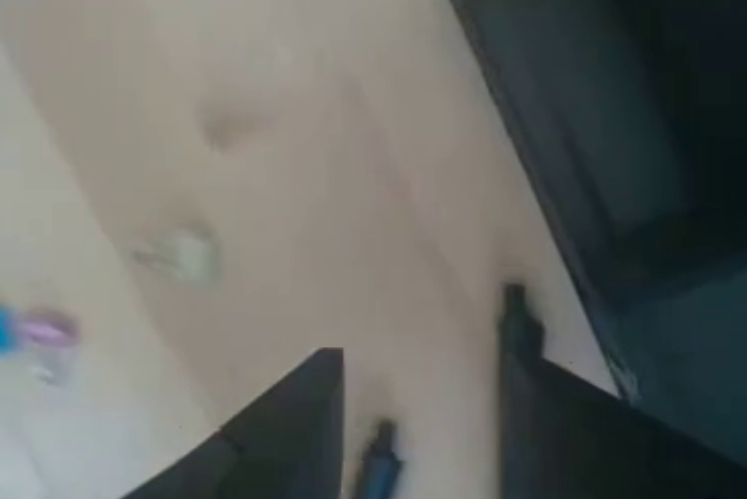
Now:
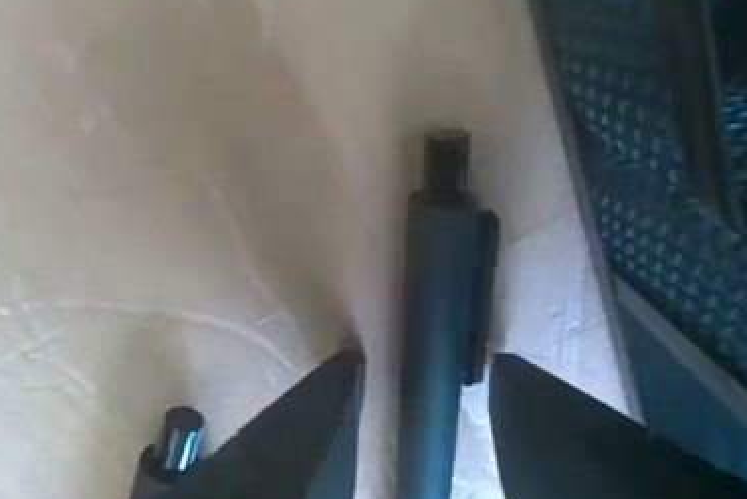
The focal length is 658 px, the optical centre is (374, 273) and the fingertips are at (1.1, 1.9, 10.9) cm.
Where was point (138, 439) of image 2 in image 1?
[366, 436]
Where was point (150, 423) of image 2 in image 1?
[372, 428]
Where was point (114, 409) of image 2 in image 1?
[355, 421]
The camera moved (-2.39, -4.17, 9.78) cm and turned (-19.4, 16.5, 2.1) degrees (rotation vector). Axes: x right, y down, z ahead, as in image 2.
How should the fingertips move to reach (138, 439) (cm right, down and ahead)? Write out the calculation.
Match in image 1: (366, 436)
Lens distortion: small
With the camera's turn undone = (366, 436) rotated by (19.4, -16.5, -2.1) degrees = (173, 214)
Disparity in y = 214 - 439 = -225 px
Pixels from centre = 214 - 273 = -59 px
Depth = (focal length · move down - pixels from centre · move ahead) / disparity = (658 · (-4.17) - (-59) · 9.78) / (-225) = (-2743.86 - (-577.02)) / (-225) = -2166.84 / (-225) = 9.6 cm
Right of the camera = (x - centre x) · depth / focal length = (138 - 374) · 9.6 / 658 = -3.4 cm
Down from the camera = (y - centre y) · depth / focal length = (439 - 273) · 9.6 / 658 = 2.4 cm
From the fingertips = (right, down, depth) - fingertips = (-3.4, 2.4, 9.6) - (1.1, 1.9, 10.9) = (-4.5, 0.5, -1.3) cm
Between the fingers? maybe
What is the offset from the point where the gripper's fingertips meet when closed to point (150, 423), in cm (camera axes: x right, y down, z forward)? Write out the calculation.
Match in image 1: (372, 428)
Lens distortion: small
With the camera's turn undone = (372, 428) rotated by (19.4, -16.5, -2.1) degrees = (179, 206)
Disparity in y = 206 - 423 = -217 px
Pixels from centre = 206 - 273 = -67 px
Depth = (focal length · move down - pixels from centre · move ahead) / disparity = (658 · (-4.17) - (-67) · 9.78) / (-217) = (-2743.86 - (-655.26)) / (-217) = -2088.6 / (-217) = 9.6 cm
Right of the camera = (x - centre x) · depth / focal length = (150 - 374) · 9.6 / 658 = -3.3 cm
Down from the camera = (y - centre y) · depth / focal length = (423 - 273) · 9.6 / 658 = 2.2 cm
From the fingertips = (right, down, depth) - fingertips = (-3.3, 2.2, 9.6) - (1.1, 1.9, 10.9) = (-4.4, 0.3, -1.3) cm
Between the fingers? maybe
